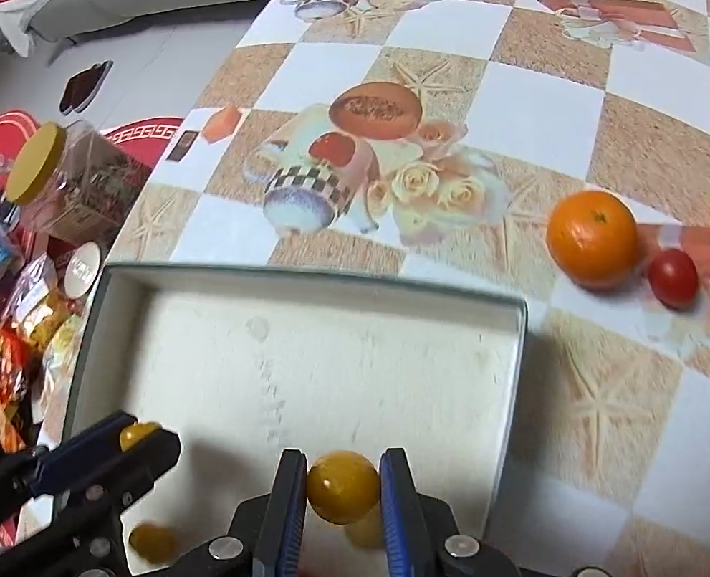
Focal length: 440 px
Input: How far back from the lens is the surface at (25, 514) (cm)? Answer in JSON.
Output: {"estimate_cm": 22}
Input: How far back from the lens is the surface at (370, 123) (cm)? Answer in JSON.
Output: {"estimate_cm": 23}
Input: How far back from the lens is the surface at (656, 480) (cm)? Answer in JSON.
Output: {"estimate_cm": 13}
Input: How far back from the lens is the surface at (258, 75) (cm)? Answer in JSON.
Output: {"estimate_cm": 27}
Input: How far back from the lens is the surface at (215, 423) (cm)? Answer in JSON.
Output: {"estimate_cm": 19}
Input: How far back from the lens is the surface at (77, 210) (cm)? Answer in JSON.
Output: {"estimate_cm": 43}
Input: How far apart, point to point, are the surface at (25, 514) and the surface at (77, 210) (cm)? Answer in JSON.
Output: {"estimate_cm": 34}
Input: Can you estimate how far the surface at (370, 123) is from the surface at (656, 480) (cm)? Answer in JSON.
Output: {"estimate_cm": 22}
